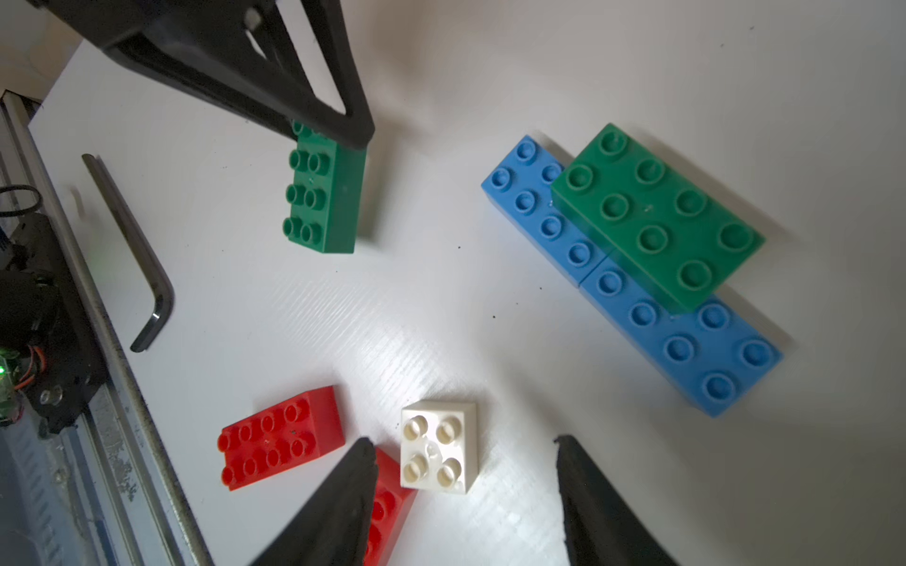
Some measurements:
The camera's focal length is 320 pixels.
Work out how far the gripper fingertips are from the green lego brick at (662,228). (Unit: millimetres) It measures 100 millimetres.
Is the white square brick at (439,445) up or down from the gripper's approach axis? It's down.
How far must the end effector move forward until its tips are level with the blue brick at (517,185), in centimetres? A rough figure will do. Something like 9 centimetres.
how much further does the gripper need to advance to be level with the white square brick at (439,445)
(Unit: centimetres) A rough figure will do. 3 centimetres forward.
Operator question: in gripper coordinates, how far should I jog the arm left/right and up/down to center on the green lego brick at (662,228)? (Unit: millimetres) You'd move 72 millimetres right and 53 millimetres up.
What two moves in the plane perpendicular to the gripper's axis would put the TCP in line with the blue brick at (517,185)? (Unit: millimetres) It's 28 millimetres right and 59 millimetres up.
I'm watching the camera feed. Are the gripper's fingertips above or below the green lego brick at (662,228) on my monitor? In the image, the gripper's fingertips are below the green lego brick at (662,228).
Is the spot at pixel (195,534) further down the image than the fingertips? Yes.
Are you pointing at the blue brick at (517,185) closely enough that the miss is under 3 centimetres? no
